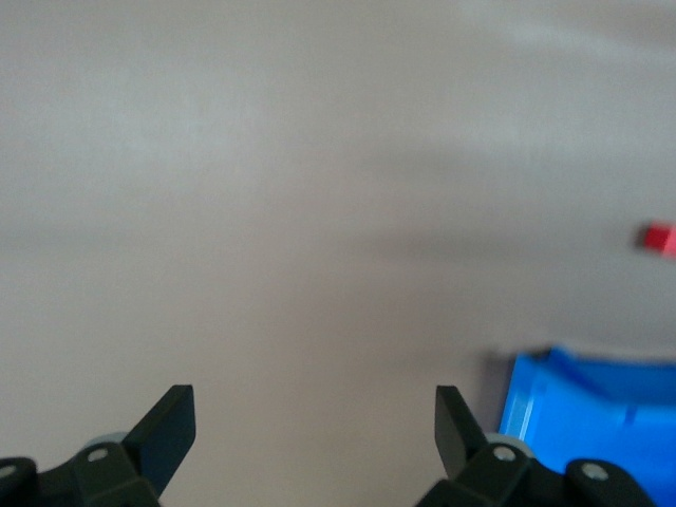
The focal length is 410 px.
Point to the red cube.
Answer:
(661, 240)

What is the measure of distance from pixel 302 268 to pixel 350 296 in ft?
0.24

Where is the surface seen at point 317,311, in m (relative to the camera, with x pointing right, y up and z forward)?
(-0.032, -0.072, 0.555)

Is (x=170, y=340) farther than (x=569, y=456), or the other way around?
(x=569, y=456)

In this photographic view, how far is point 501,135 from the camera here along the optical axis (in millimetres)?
500

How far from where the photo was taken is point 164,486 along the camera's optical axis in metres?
0.13

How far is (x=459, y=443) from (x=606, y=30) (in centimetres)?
55.7

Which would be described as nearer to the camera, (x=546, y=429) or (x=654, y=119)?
(x=654, y=119)

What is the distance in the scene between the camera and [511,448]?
0.346 feet

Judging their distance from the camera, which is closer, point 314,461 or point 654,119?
point 654,119

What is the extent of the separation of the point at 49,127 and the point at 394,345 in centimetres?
50.9

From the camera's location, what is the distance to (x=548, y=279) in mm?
550

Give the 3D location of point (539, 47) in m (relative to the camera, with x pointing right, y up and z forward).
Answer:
(0.233, 0.249, 0.478)

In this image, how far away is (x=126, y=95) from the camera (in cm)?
47.0

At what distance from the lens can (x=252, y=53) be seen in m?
0.46

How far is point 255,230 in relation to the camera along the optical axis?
0.52 meters

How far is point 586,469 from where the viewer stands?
0.317ft

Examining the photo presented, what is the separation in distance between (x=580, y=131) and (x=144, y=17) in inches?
20.83

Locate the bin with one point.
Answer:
(592, 421)
